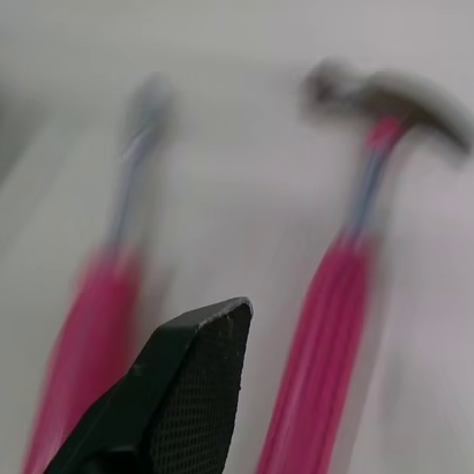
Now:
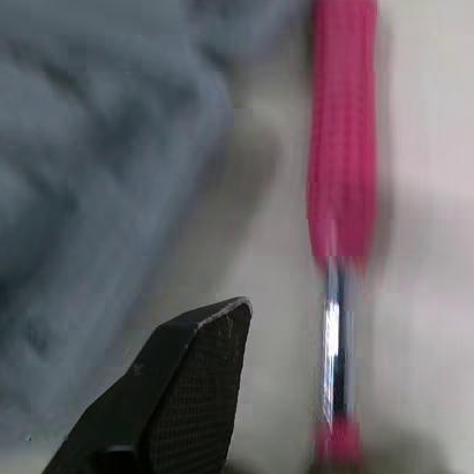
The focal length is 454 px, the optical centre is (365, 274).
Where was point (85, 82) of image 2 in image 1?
out of view
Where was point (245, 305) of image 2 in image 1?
on the gripper
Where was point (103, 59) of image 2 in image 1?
out of view
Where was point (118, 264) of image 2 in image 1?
out of view
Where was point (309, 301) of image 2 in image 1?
out of view
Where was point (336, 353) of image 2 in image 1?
out of view
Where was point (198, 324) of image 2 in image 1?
on the gripper
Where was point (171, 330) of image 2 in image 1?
on the gripper
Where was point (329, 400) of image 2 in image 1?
out of view
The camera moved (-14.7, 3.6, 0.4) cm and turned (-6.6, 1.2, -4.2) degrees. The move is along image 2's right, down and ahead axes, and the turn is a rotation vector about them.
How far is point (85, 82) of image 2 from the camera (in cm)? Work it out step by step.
In image 1: out of view, so can't triangulate
Depth ≈ 13.6 cm
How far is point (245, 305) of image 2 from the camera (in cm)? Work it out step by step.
In image 1: it moves with the camera, so can't triangulate
Depth ≈ 10.0 cm
